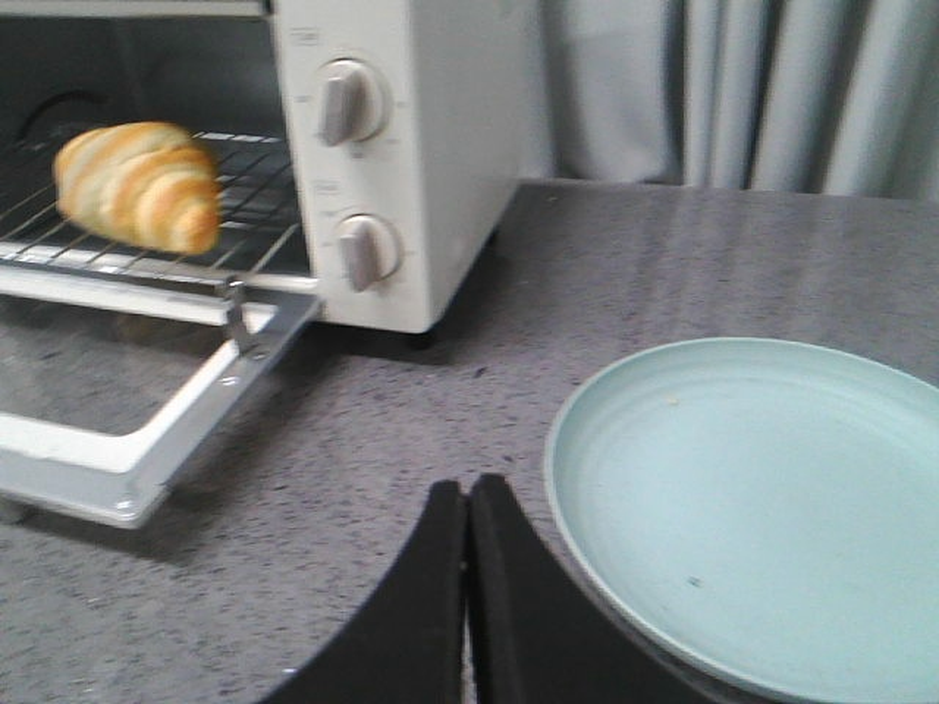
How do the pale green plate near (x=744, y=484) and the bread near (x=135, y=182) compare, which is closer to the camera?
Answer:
the pale green plate
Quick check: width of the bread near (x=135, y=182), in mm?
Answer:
86mm
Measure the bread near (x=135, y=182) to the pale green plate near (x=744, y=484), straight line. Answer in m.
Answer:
0.330m
